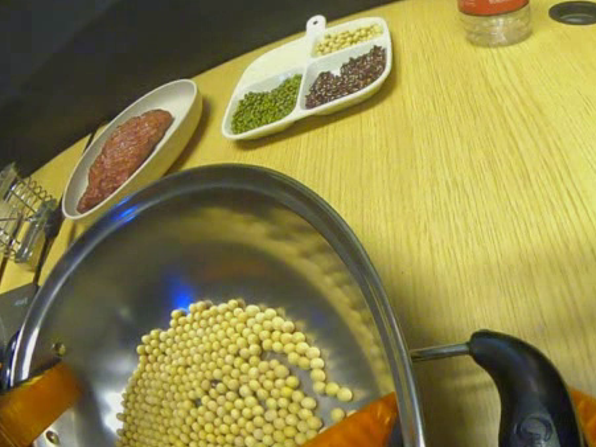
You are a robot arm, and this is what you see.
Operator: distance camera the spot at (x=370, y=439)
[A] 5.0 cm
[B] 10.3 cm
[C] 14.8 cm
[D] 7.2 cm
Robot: B
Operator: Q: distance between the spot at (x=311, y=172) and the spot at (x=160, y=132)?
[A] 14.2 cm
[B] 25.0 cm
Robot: B
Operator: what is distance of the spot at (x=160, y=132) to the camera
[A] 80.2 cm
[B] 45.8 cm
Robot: B
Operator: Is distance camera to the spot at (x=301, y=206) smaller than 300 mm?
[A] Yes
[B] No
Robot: A
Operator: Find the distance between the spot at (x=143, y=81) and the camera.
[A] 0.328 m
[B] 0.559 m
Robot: B
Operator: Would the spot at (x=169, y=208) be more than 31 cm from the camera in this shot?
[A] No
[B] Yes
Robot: A
